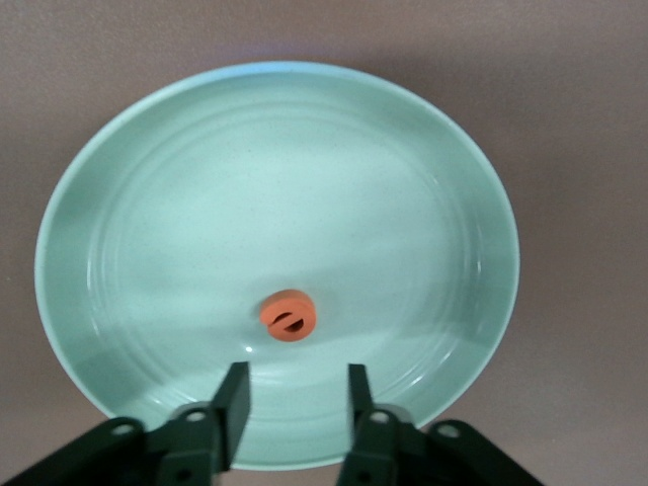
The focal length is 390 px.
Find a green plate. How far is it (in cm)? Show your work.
Pixel: (204, 192)
Opposite edges: (65, 174), (495, 350)
Size in pixels = √((495 − 65)² + (350 − 174)²) = 465 px
True size ≈ 19.3 cm
Distance from the camera = focal length × true size / size in pixels = 390 × 19.3 / 465 = 16.2 cm
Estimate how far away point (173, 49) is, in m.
0.142
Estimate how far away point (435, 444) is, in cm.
10.4
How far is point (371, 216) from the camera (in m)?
0.174
